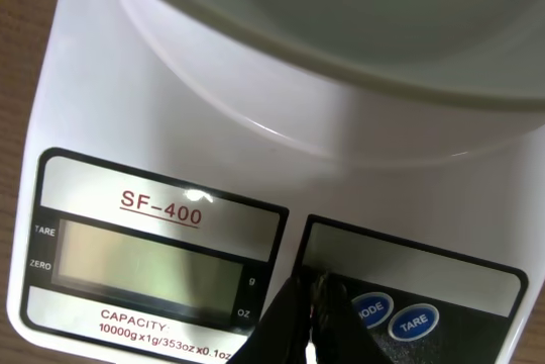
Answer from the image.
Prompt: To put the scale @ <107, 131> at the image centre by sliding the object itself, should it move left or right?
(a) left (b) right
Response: (b)

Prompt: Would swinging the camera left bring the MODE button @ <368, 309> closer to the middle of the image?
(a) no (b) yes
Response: (a)

